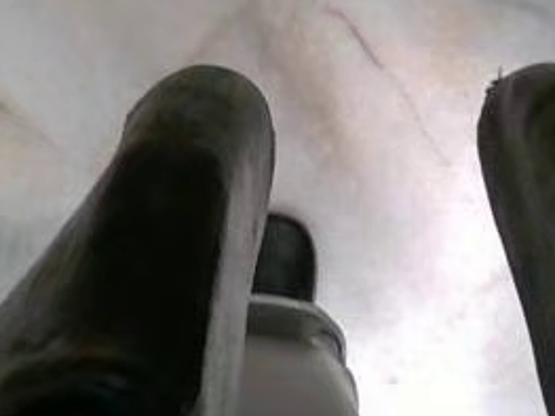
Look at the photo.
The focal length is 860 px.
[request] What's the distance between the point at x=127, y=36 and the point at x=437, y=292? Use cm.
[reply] 29.8 cm
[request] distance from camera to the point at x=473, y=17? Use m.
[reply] 0.619 m
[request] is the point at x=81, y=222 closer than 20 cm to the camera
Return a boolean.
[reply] true
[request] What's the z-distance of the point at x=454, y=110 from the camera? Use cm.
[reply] 62.6 cm
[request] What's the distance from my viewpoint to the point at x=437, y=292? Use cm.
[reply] 64.0 cm
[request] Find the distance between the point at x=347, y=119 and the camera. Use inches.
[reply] 24.9 in
